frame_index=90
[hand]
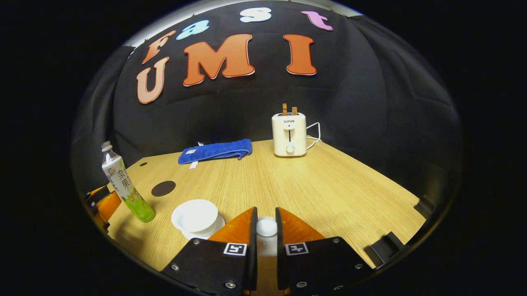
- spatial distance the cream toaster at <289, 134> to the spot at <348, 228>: 390 mm
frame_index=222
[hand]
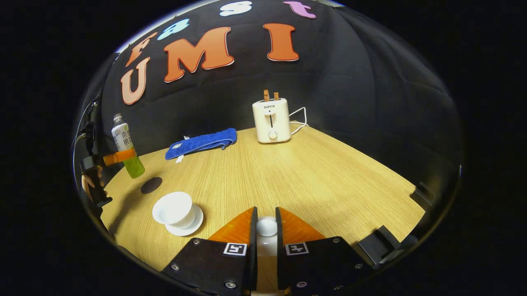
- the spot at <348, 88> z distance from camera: 559 mm
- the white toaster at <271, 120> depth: 455 mm
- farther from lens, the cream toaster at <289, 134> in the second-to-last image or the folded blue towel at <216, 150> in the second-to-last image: the folded blue towel
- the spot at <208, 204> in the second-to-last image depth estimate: 186 mm
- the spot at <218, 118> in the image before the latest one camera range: 661 mm
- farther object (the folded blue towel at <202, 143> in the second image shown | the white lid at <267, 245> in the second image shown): the folded blue towel
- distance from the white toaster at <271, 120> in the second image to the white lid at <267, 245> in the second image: 430 mm
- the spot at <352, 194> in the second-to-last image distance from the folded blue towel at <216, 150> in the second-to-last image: 547 mm
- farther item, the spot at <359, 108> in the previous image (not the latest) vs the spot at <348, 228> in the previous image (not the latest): the spot at <359, 108> in the previous image (not the latest)
